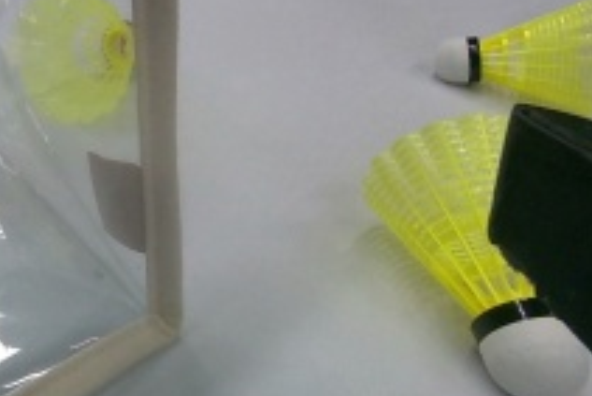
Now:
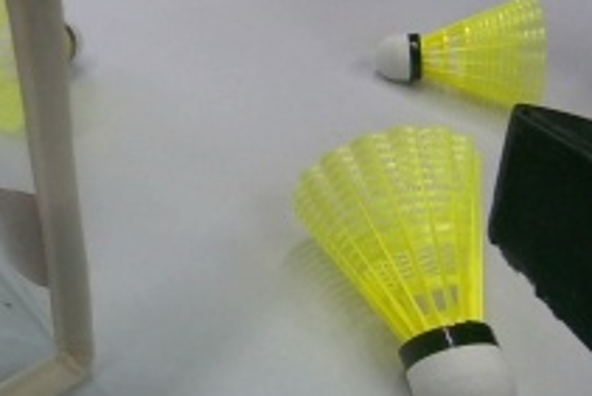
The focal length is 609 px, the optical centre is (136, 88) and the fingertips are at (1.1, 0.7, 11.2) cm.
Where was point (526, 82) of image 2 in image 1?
[587, 85]
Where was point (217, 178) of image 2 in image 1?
[285, 168]
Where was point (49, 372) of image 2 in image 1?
[141, 332]
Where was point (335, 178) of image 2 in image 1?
[406, 163]
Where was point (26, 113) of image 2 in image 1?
[138, 88]
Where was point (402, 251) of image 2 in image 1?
[474, 231]
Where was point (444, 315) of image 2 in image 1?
[516, 290]
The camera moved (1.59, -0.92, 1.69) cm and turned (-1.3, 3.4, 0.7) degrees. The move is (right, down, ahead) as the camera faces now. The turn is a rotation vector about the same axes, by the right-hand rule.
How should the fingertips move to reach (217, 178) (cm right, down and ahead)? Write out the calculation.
In image 1: (285, 168)
Lens distortion: small
Without the rotation = (285, 168) rotated by (1.3, -3.4, -0.7) degrees = (248, 151)
Parallax in x = 248 - 217 = 31 px
Pixels from centre = 248 - 136 = 112 px
Depth = (focal length × move right - pixels from centre × move ahead) / parallax = (609 × 1.59 - 112 × 1.69) / 31 = (968.31 - 189.28) / 31 = 779.03 / 31 = 25.1 cm
Right of the camera = (x - centre x) × depth / focal length = (217 - 136) × 25.1 / 609 = 3.3 cm
Down from the camera = (y - centre y) × depth / focal length = (178 - 88) × 25.1 / 609 = 3.7 cm
From the fingertips = (right, down, depth) - fingertips = (3.3, 3.7, 25.1) - (1.1, 0.7, 11.2) = (2.2, 3.0, 13.9) cm
Would the fingertips close on that exact spot? no
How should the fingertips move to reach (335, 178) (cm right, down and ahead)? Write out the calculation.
In image 1: (406, 163)
Lens distortion: small
Without the rotation = (406, 163) rotated by (1.3, -3.4, -0.7) degrees = (364, 144)
Parallax in y = 144 - 178 = -34 px
Pixels from centre = 144 - 88 = 56 px
Depth = (focal length × move down - pixels from centre × move ahead) / parallax = (609 × (-0.92) - 56 × 1.69) / (-34) = (-560.28 - 94.64) / (-34) = -654.92 / (-34) = 19.3 cm
Right of the camera = (x - centre x) × depth / focal length = (335 - 136) × 19.3 / 609 = 6.3 cm
Down from the camera = (y - centre y) × depth / focal length = (178 - 88) × 19.3 / 609 = 2.9 cm
From the fingertips = (right, down, depth) - fingertips = (6.3, 2.9, 19.3) - (1.1, 0.7, 11.2) = (5.2, 2.2, 8.1) cm
Would the fingertips close on that exact spot? no
